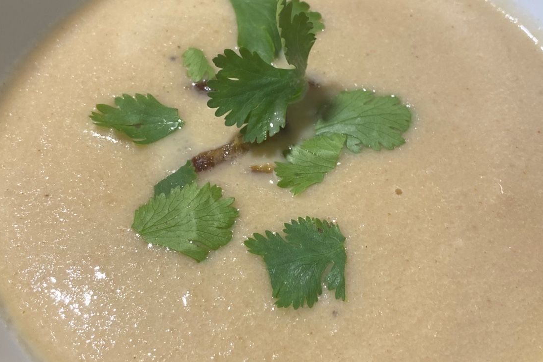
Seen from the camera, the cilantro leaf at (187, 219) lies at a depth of 248 mm.
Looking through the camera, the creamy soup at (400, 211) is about 252 mm away.
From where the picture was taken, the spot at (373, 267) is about 244 mm away.
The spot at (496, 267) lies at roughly 244 mm from the camera.
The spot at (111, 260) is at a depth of 246 mm.
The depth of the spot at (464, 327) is 237 mm.
